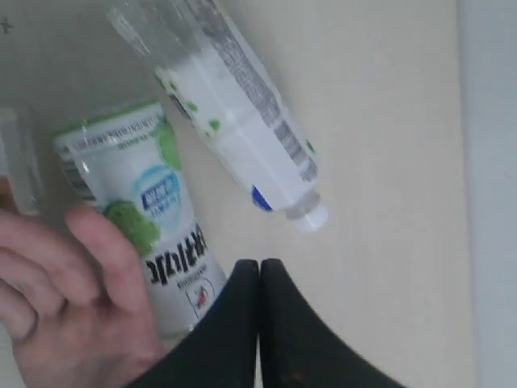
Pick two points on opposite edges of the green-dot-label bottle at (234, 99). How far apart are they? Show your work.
Actual size ≈ 5.9 cm
Opposite edges: (197, 129), (267, 74)
Size in pixels = √((267 − 197)² + (129 − 74)²) = 89 px
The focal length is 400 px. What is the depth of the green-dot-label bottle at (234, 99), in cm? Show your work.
Depth = focal length × actual size / size in pixels = 400 × 5.9 / 89 = 26.5 cm
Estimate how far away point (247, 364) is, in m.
0.07
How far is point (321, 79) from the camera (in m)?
0.34
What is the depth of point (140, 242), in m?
0.23
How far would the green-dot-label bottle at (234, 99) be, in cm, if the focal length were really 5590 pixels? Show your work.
Depth = focal length × actual size / size in pixels = 5590 × 5.9 / 89 = 370.6 cm
